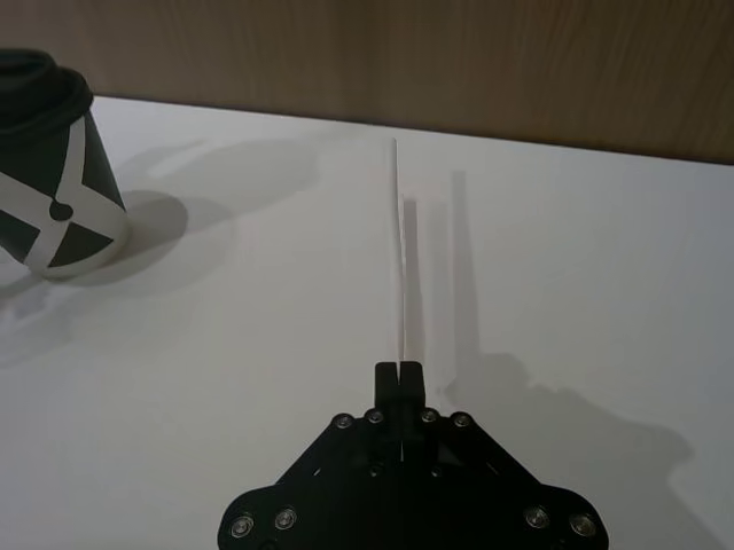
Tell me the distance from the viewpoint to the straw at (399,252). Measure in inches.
9.9 inches
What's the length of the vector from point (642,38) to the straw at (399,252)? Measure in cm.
21.2 centimetres
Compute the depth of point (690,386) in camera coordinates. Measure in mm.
201 millimetres
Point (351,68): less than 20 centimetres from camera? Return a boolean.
false
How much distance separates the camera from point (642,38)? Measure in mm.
284 millimetres
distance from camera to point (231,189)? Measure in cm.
29.2 centimetres
